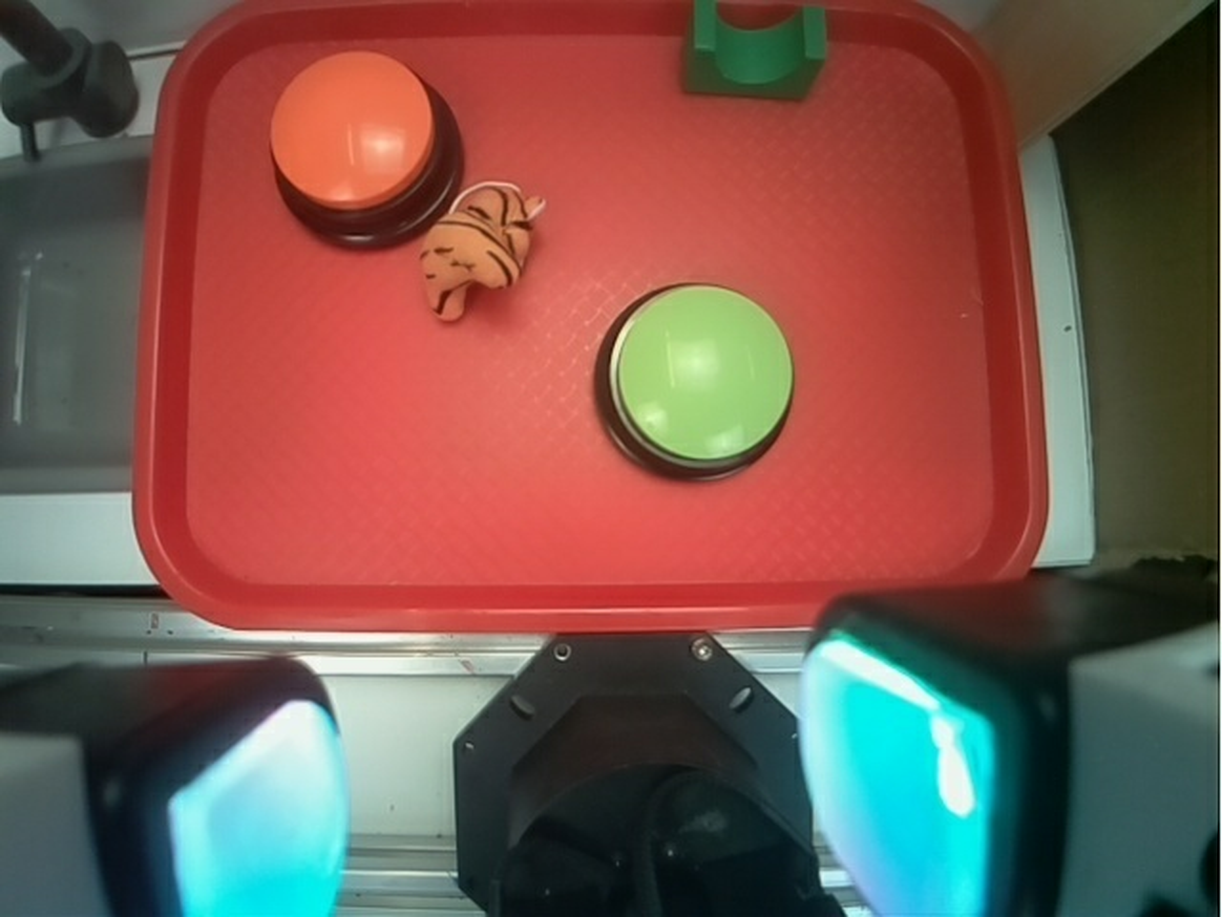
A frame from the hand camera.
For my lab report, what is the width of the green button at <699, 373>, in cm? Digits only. 7.3
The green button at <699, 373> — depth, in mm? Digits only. 250
